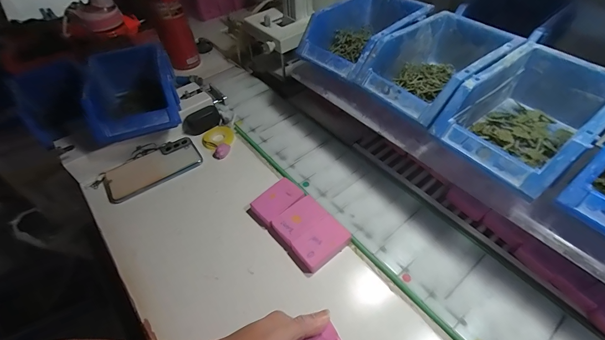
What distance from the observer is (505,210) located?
32.3 cm

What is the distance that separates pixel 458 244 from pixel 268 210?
0.257 m

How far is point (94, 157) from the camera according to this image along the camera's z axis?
19.38 inches

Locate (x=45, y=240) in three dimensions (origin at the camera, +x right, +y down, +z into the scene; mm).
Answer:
(-507, 139, 606)

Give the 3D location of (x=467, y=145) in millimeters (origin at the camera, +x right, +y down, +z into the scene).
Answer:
(177, -26, 329)

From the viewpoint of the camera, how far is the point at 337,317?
71.3cm

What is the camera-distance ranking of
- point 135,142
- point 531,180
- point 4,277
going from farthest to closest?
1. point 4,277
2. point 135,142
3. point 531,180

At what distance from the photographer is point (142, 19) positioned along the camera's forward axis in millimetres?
730

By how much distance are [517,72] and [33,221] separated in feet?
2.864

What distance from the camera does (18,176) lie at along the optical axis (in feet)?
2.513

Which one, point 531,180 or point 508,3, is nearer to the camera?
point 531,180

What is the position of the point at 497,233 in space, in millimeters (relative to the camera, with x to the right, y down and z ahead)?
(262, 86, 412)

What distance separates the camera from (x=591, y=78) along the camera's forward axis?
342 mm

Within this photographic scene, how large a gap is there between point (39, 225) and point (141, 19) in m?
0.500

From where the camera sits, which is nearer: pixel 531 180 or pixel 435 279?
pixel 531 180

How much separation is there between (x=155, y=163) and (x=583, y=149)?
0.550m

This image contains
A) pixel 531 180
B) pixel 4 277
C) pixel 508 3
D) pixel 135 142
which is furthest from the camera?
pixel 4 277

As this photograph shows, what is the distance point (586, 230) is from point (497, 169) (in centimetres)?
9.8

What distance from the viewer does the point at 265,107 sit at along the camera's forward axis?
597mm

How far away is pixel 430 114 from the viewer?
0.352 meters

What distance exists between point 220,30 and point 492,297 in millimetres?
879

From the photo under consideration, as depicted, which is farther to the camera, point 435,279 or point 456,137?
point 435,279

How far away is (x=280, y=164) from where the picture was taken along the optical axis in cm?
50.0
